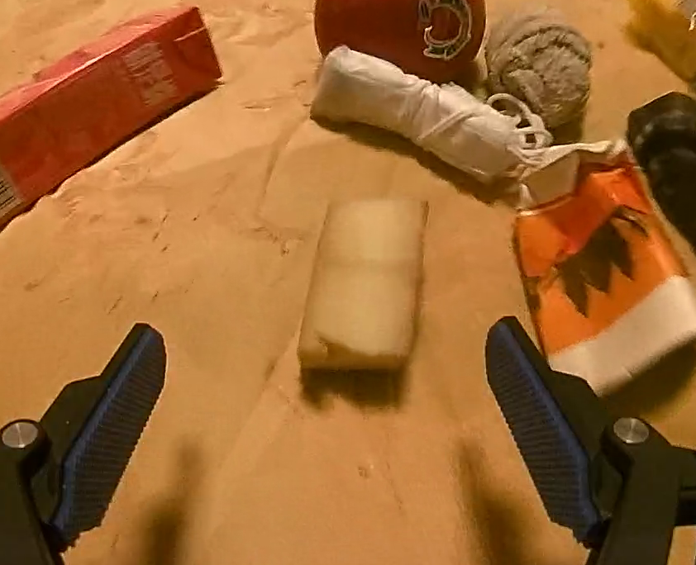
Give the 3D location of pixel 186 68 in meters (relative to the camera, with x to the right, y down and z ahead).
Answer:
(-0.074, -0.096, 0.207)

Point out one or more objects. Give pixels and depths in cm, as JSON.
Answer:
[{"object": "pale cream block", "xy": [368, 285], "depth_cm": 14.5}, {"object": "red carton", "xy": [82, 112], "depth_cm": 18.3}, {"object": "white knotted bag", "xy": [414, 112], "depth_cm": 18.6}, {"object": "orange-and-white packet", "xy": [604, 269], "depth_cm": 14.3}, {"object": "tan bedspread", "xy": [239, 484], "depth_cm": 13.5}, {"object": "grey crumpled ball", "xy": [541, 61], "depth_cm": 18.9}]

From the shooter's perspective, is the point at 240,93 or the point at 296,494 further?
the point at 240,93

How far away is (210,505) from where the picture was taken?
0.430 ft

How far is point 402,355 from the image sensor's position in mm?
141

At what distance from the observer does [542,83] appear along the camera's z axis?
19.1 centimetres

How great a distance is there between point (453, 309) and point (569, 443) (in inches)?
3.61

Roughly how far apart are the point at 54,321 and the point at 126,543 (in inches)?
3.13

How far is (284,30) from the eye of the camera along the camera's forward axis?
258 mm

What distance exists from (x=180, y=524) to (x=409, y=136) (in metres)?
0.162

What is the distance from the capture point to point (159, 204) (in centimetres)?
18.4

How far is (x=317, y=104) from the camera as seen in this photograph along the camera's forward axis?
20.1 centimetres

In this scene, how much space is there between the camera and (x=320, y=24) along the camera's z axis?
0.195m

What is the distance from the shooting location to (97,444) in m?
0.079

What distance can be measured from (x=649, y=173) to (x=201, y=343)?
18.8cm

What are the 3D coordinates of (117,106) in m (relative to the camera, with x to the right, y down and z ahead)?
(-0.100, -0.073, 0.193)

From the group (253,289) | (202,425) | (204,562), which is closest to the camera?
(204,562)

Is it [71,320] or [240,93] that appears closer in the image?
[71,320]
